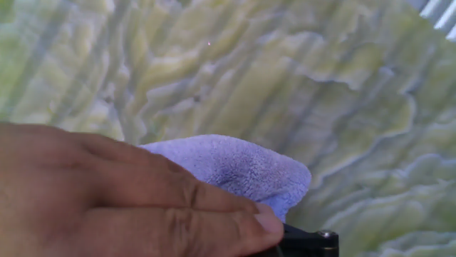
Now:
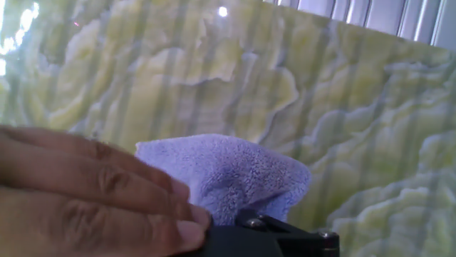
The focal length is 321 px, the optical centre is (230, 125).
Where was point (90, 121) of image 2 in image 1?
[196, 83]
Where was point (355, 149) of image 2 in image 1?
[434, 194]
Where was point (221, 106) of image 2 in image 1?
[336, 114]
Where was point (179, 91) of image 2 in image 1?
[300, 83]
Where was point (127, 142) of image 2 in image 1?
[224, 119]
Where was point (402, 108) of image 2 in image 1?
out of view
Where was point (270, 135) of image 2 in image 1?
[368, 157]
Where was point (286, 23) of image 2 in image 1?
[436, 52]
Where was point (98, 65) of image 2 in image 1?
[227, 22]
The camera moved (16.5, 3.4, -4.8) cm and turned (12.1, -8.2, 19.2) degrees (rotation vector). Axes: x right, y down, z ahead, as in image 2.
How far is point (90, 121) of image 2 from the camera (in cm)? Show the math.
In image 1: (196, 83)
Lens distortion: small
Corrected for the turn = (196, 83) rotated by (-12.1, 8.2, -19.2) degrees = (241, 156)
Parallax in x = 241 - 90 = 151 px
Pixels from centre = 241 - 230 = 11 px
Depth = (focal length * move right - pixels from centre * move ahead) / parallax = (321 * 16.5 - 11 * (-4.8)) / 151 = (5296.5 - (-52.8)) / 151 = 5349.3 / 151 = 35.4 cm
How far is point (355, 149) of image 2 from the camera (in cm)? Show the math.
In image 1: (434, 194)
Lens distortion: small
Corrected for the turn = (434, 194) rotated by (-12.1, 8.2, -19.2) degrees = (544, 187)
Parallax in x = 544 - 355 = 189 px
Pixels from centre = 544 - 230 = 314 px
Depth = (focal length * move right - pixels from centre * move ahead) / parallax = (321 * 16.5 - 314 * (-4.8)) / 189 = (5296.5 - (-1507.2)) / 189 = 6803.7 / 189 = 36.0 cm
